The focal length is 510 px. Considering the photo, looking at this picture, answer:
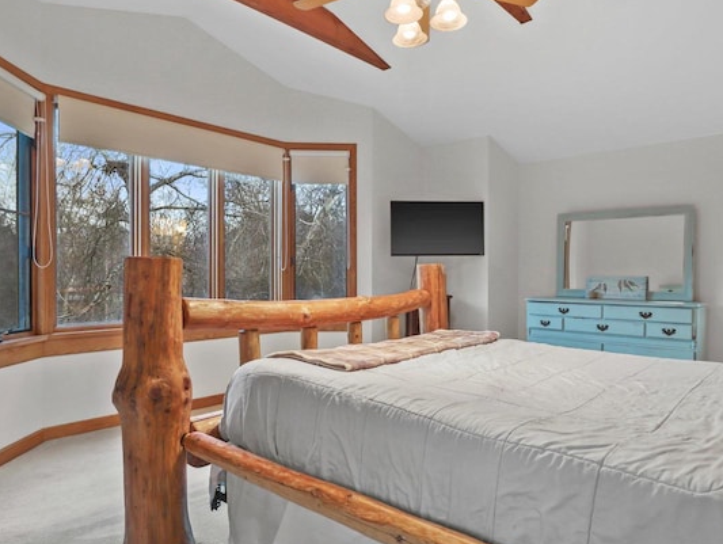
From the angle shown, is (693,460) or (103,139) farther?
(103,139)

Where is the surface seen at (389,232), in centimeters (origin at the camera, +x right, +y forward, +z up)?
(27, 474, 36)

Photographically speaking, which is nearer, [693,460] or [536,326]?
[693,460]

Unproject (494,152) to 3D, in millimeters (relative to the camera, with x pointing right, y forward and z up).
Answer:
(1211, 4637, 1081)

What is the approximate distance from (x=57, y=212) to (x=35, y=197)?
0.18m

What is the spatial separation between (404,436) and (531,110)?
3.61 m

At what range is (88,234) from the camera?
3636 millimetres

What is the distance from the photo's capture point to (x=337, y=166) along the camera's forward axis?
459 cm

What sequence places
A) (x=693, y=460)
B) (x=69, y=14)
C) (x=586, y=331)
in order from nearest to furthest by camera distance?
(x=693, y=460)
(x=69, y=14)
(x=586, y=331)

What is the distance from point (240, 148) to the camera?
426 centimetres

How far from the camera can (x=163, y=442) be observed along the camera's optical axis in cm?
180

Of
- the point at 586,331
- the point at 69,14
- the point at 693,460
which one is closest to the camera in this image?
the point at 693,460

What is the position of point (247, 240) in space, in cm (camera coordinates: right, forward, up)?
(-96, 442, 26)

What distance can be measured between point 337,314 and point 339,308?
3 centimetres

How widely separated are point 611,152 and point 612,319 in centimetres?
148

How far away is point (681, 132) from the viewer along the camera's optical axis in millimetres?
3910

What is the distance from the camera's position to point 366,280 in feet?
14.9

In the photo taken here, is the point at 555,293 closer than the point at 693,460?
No

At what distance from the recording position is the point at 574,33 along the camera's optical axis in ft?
10.8

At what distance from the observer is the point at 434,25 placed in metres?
2.36

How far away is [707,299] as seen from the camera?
3.85 meters

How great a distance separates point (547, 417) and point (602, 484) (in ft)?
0.91

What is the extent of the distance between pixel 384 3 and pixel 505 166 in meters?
1.99
